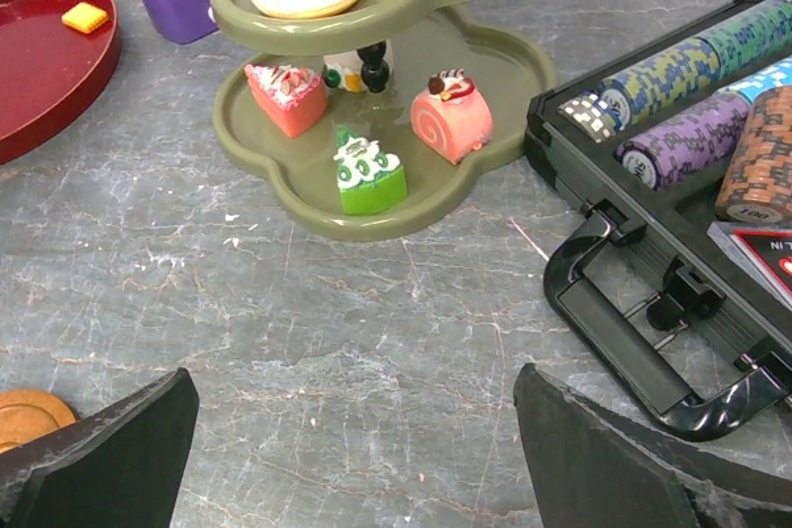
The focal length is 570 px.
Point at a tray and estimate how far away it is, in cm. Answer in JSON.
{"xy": [446, 42], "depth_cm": 49.6}
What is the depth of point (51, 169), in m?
0.499
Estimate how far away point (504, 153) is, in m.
0.416
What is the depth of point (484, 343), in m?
0.355
